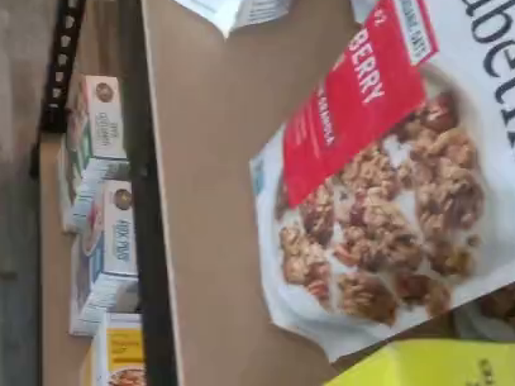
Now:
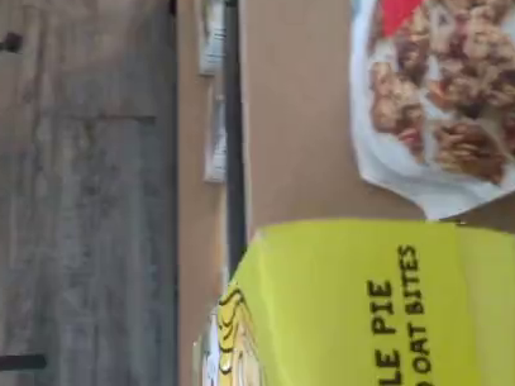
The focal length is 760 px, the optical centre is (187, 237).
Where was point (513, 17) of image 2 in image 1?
[403, 195]
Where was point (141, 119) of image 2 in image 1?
[1, 277]
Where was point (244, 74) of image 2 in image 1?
[167, 235]
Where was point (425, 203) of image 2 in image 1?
[326, 343]
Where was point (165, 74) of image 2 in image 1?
[25, 233]
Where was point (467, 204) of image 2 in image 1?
[364, 343]
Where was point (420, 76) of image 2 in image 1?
[326, 239]
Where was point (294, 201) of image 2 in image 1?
[218, 346]
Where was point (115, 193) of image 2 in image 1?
out of view
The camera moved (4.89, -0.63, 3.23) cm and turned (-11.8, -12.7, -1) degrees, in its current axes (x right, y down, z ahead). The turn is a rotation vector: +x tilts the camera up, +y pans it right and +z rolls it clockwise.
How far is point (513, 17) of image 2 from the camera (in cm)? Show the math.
Same point in image 1: (403, 195)
Lens distortion: small
Without the rotation = (403, 195) rotated by (11.8, 12.7, 1) degrees = (615, 27)
Disparity in x = 615 - 513 = 102 px
Pixels from centre = 615 - 187 = 428 px
Depth = (focal length * move right - pixels from centre * move ahead) / disparity = (760 * 4.89 - 428 * 3.23) / 102 = (3716.4 - 1382.44) / 102 = 2333.96 / 102 = 22.9 cm
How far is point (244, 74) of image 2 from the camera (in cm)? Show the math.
Same point in image 1: (167, 235)
Lens distortion: small
Without the rotation = (167, 235) rotated by (11.8, 12.7, 1) degrees = (341, 75)
Disparity in x = 341 - 244 = 97 px
Pixels from centre = 341 - 187 = 154 px
Depth = (focal length * move right - pixels from centre * move ahead) / disparity = (760 * 4.89 - 154 * 3.23) / 97 = (3716.4 - 497.42) / 97 = 3218.98 / 97 = 33.2 cm
